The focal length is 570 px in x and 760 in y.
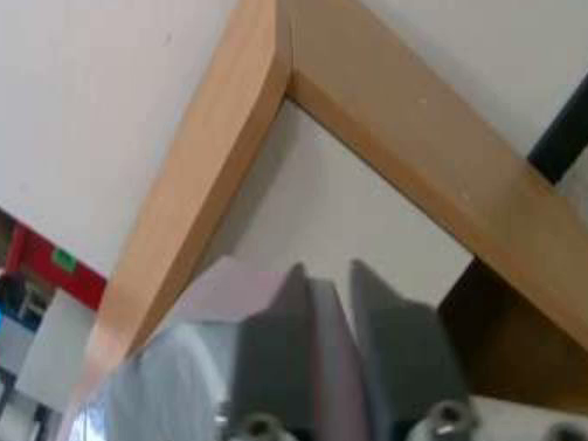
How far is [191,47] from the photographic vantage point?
678 millimetres

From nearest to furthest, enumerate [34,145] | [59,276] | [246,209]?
[246,209] → [34,145] → [59,276]

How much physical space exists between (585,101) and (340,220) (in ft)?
1.715

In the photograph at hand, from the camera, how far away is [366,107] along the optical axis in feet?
1.179

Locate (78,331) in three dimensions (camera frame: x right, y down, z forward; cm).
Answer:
(-41.8, 16.2, 109.9)

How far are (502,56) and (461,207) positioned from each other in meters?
0.409

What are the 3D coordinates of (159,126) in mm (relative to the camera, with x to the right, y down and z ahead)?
(-167, -87, 711)

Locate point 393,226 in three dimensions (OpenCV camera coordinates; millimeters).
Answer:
(63, 3, 365)

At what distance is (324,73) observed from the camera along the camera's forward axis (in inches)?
13.75

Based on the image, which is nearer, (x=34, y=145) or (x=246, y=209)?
(x=246, y=209)

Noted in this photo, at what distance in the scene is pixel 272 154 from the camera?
1.105 feet

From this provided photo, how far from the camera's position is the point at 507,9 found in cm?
68.9

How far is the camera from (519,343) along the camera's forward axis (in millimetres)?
616

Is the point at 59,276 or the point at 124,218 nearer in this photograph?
the point at 124,218

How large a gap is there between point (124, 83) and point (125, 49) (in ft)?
0.102

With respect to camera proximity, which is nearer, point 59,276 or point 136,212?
point 136,212

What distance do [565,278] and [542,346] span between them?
18.2cm

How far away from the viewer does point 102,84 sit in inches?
27.09

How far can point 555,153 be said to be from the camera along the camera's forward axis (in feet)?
2.485

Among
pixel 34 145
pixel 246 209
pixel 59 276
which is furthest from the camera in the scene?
pixel 59 276

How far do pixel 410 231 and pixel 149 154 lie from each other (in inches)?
17.52

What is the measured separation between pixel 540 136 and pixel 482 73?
0.112m

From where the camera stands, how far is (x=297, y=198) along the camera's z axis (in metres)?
0.352
